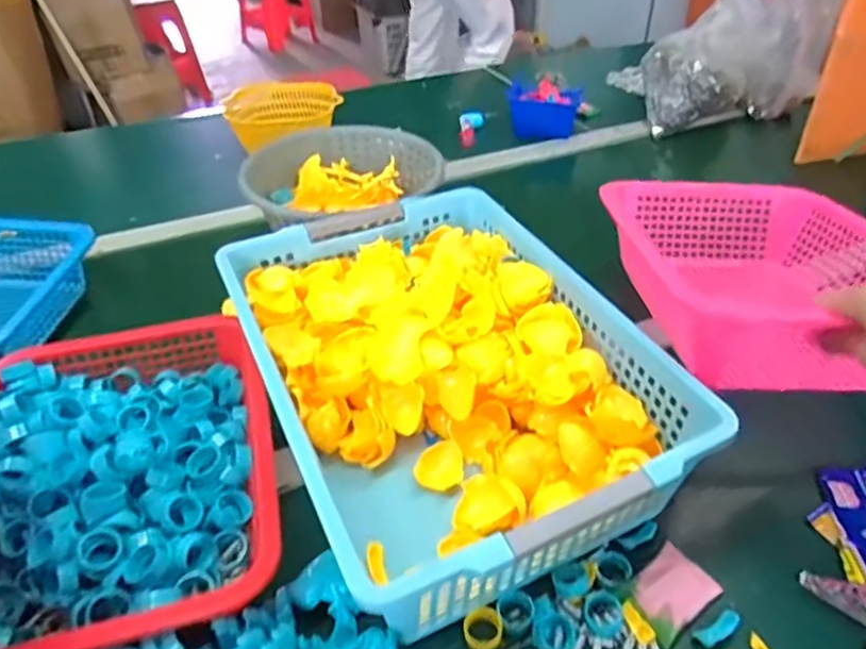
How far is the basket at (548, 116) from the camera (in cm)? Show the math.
Opposite edges: (508, 102), (581, 102)
True size ≈ 12.6 cm
Size in pixels = 581 − 508 = 73 px
Focal length ≈ 640 px
Distance = focal length × true size ÷ size in pixels = 640 × 12.6 ÷ 73 = 110.5 cm
